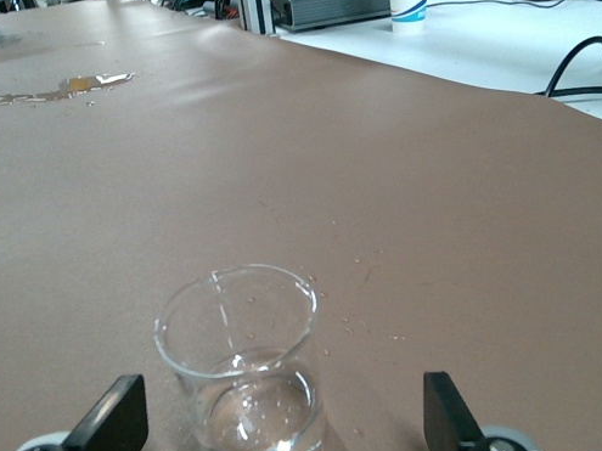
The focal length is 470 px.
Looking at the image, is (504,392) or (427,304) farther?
(427,304)

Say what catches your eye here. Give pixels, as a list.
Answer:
- clear glass cup [245,385]

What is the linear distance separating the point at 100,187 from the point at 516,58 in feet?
1.65

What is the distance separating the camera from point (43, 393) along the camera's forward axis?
0.20 meters

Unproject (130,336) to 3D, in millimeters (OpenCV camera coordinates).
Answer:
(-79, 52, 224)

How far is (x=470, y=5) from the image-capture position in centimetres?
91.1

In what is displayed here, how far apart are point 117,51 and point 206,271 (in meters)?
0.68

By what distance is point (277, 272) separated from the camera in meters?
0.25

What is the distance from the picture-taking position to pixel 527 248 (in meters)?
0.24

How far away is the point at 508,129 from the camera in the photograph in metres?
0.37

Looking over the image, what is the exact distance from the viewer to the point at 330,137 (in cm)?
39.4

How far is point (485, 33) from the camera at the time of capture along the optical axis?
2.300 ft

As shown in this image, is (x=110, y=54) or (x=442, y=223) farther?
(x=110, y=54)

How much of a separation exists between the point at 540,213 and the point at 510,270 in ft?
0.19

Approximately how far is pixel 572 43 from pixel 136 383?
0.68 meters

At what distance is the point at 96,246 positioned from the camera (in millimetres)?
292

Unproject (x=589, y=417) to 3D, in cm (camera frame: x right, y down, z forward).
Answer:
(10.1, 6.8, 16.3)
